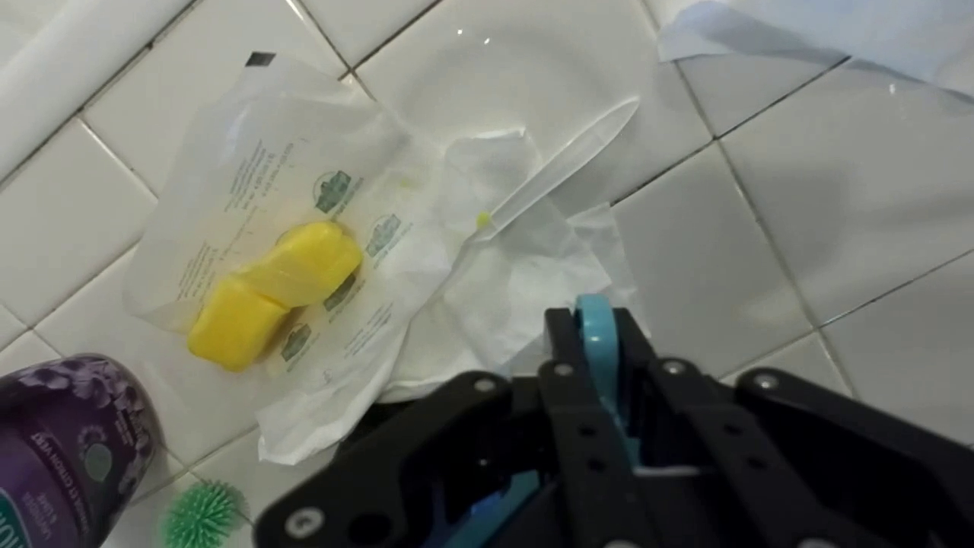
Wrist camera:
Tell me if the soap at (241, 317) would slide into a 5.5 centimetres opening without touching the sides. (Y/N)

Y

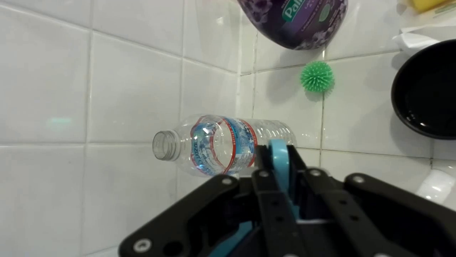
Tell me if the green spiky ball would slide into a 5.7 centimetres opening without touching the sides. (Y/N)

Y

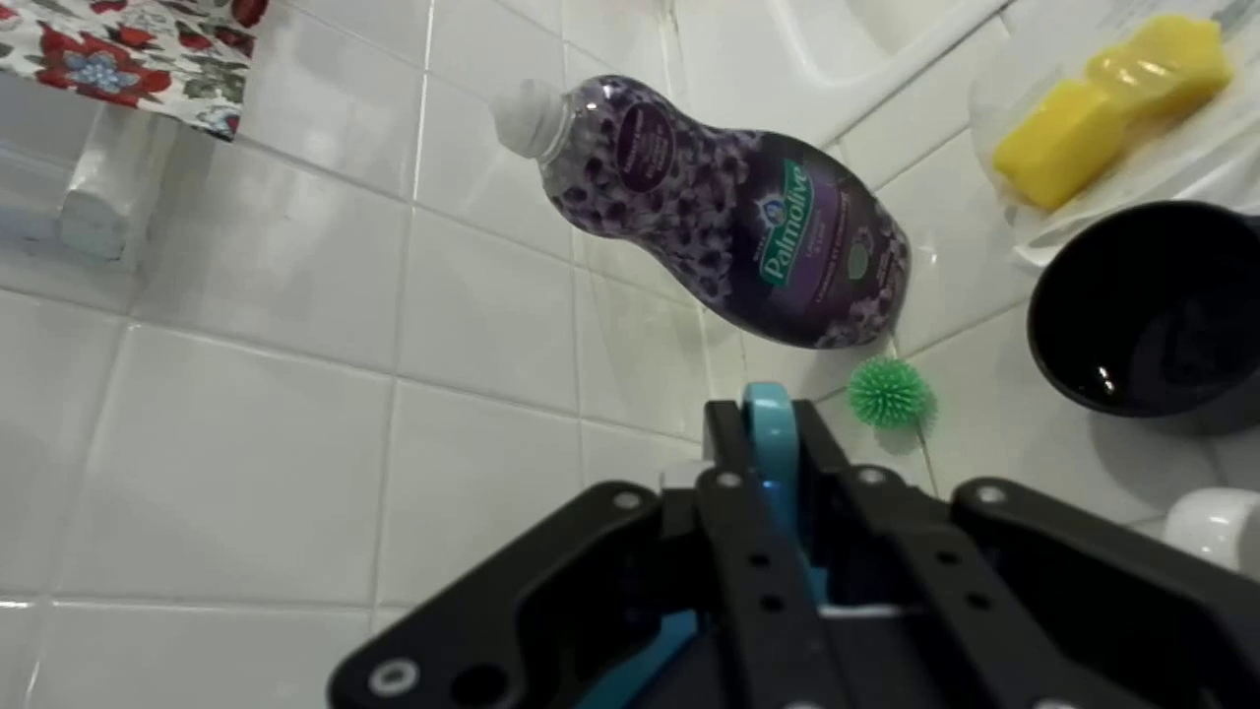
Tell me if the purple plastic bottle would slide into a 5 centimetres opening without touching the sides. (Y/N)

N

